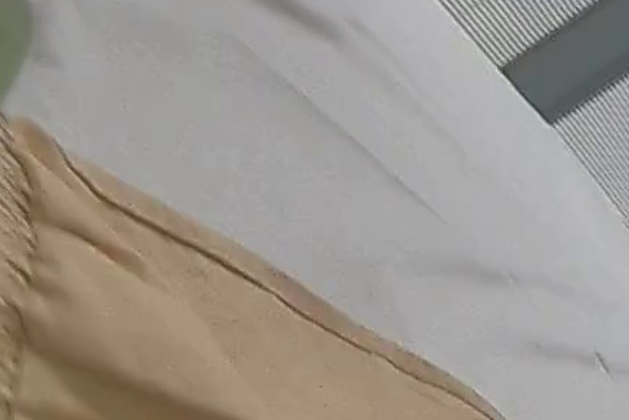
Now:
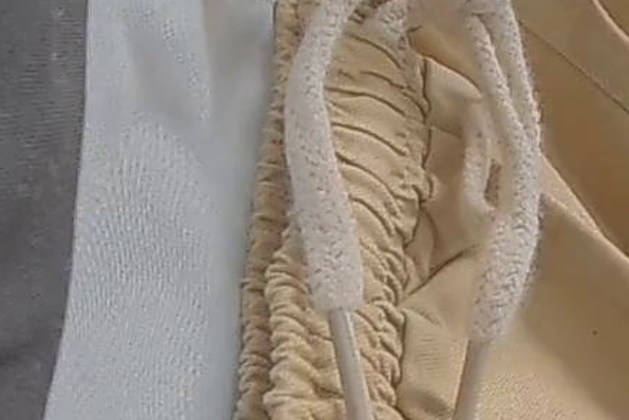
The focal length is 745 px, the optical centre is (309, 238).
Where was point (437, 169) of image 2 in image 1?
out of view
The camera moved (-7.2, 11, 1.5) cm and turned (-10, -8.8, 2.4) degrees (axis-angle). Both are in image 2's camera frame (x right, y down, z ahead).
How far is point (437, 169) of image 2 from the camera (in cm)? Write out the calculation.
Same point in image 1: out of view, so can't triangulate
Depth ≈ 13.2 cm
